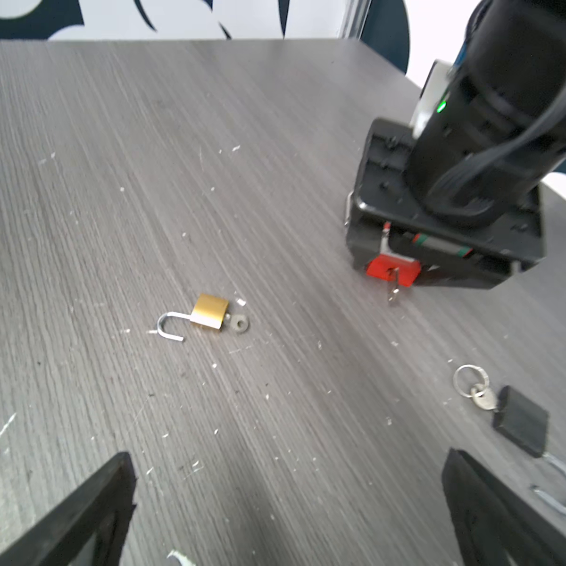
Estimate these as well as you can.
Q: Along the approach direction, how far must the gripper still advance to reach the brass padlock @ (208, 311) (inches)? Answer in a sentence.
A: Counting only the direction the gripper points, the brass padlock @ (208, 311) is ahead of the jaw tips by 4.6 inches.
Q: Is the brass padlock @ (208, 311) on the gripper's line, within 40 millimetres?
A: no
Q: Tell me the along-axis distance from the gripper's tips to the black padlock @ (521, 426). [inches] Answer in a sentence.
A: The along-axis distance from the fingertips to the black padlock @ (521, 426) works out to 3.2 inches.
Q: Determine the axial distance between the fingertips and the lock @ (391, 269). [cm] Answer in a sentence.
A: Along where the gripper points, the separation between its tips and the lock @ (391, 269) is 16.9 centimetres.
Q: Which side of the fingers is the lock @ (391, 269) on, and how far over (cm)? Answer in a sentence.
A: The TCP must translate sideways to align with the lock @ (391, 269), by 8.1 centimetres to the right.
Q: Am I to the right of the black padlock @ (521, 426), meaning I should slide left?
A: no
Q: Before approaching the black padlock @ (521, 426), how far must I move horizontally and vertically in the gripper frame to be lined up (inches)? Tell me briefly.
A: You'd move 5.9 inches to the right and 3.1 inches down.
